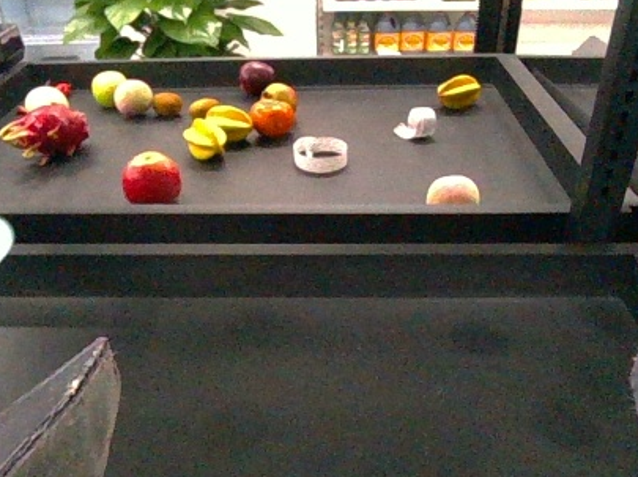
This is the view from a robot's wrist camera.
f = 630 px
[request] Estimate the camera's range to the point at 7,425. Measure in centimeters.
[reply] 7.8 centimeters
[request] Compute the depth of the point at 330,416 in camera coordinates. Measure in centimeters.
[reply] 65.5 centimeters
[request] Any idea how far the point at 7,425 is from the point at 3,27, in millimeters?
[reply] 1556 millimeters
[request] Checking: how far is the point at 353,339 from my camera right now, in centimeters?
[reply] 74.9 centimeters
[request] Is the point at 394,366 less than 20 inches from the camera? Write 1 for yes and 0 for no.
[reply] 0
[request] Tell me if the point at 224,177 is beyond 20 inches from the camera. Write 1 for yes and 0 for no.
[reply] 1
